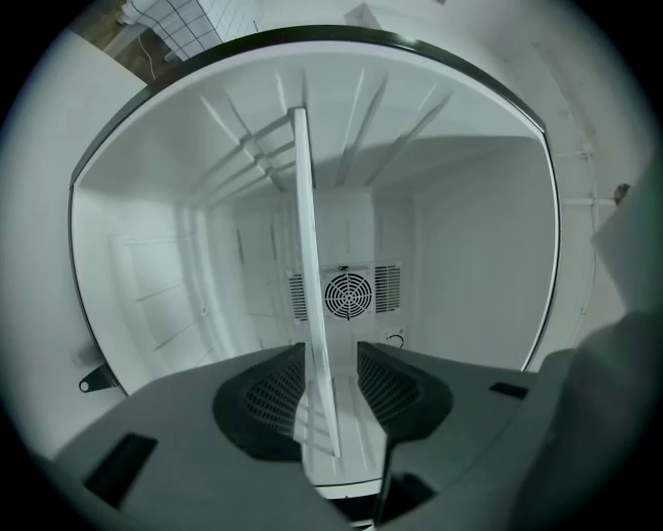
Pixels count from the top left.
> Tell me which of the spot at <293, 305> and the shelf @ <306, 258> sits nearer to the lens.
the shelf @ <306, 258>
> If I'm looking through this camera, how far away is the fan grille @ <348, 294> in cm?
25.9 cm
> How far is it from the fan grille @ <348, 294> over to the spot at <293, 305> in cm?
9.8 cm
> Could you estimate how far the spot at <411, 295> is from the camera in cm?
27.6 cm
